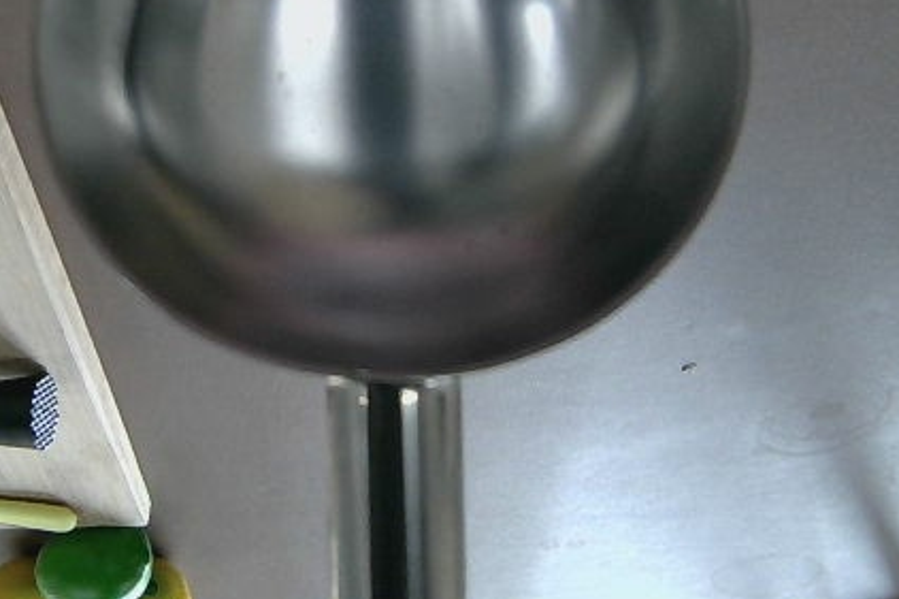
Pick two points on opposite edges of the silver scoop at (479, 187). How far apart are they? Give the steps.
Physical size ≈ 8.8 cm
Opposite edges: (64, 187), (716, 187)
Apparent size = 716 − 64 = 652 px
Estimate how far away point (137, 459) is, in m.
0.517
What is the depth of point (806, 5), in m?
0.306
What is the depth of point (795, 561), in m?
0.605
